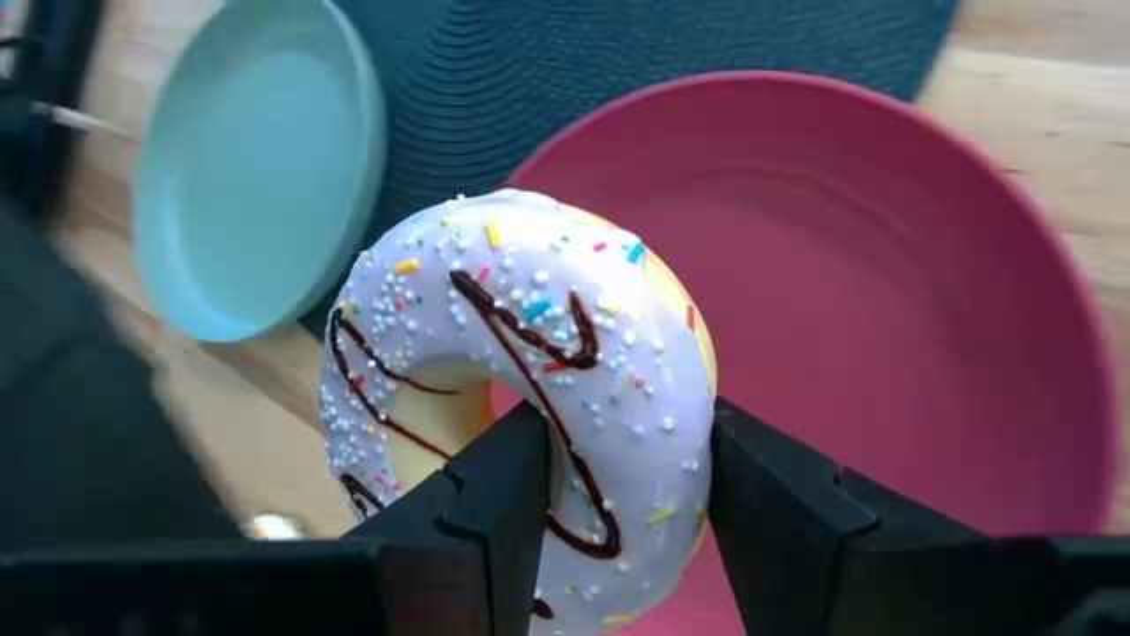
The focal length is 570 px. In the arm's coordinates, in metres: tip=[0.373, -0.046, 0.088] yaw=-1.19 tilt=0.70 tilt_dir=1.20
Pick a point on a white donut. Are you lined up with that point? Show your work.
White donut: pixel (521, 382)
Going straight down, the gripper lands at: (627, 418)
Error right in the picture ≈ -0.007 m
Error up in the picture ≈ 0.007 m
Picture right, in the arm's axes = (cos(yaw), sin(yaw)) = (cos(-1.19), sin(-1.19)) = (0.372, -0.928)
Picture up, in the arm's axes = (-sin(yaw), cos(yaw)) = (0.928, 0.372)
Move = error right × picture right + error up × picture up = -0.007 × (0.372, -0.928) + 0.007 × (0.928, 0.372) = (0.004, 0.009) m
Goal = tip + move = (0.373, -0.046) + (0.004, 0.009) = (0.377, -0.037) m
Length of the move = √(0.004² + 0.009²) = 0.010 m
Lined up (within 0.02 m)? 0.010 < 0.02, so yes
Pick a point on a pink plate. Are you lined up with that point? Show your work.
Pink plate: pixel (883, 265)
Going straight down, the gripper lands at: (627, 418)
Error right in the picture ≈ 0.041 m
Error up in the picture ≈ 0.041 m
Picture right, in the arm's axes = (cos(yaw), sin(yaw)) = (cos(-1.19), sin(-1.19)) = (0.372, -0.928)
Picture up, in the arm's axes = (-sin(yaw), cos(yaw)) = (0.928, 0.372)
Move = error right × picture right + error up × picture up = 0.041 × (0.372, -0.928) + 0.041 × (0.928, 0.372) = (0.053, -0.023) m
Goal = tip + move = (0.373, -0.046) + (0.053, -0.023) = (0.426, -0.069) m
Length of the move = √(0.053² + (-0.023)²) = 0.058 m
Lined up (within 0.02 m)? 0.058 ≥ 0.02, so no
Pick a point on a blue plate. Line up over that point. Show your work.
Blue plate: pixel (265, 177)
Going straight down, the gripper lands at: (627, 418)
Error right in the picture ≈ -0.265 m
Error up in the picture ≈ 0.121 m
Picture right, in the arm's axes = (cos(yaw), sin(yaw)) = (cos(-1.19), sin(-1.19)) = (0.372, -0.928)
Picture up, in the arm's axes = (-sin(yaw), cos(yaw)) = (0.928, 0.372)
Move = error right × picture right + error up × picture up = -0.265 × (0.372, -0.928) + 0.121 × (0.928, 0.372) = (0.014, 0.291) m
Goal = tip + move = (0.373, -0.046) + (0.014, 0.291) = (0.387, 0.245) m
Length of the move = √(0.014² + 0.291²) = 0.291 m
Lined up to begin with (within 0.02 m)? 0.291 ≥ 0.02, so no
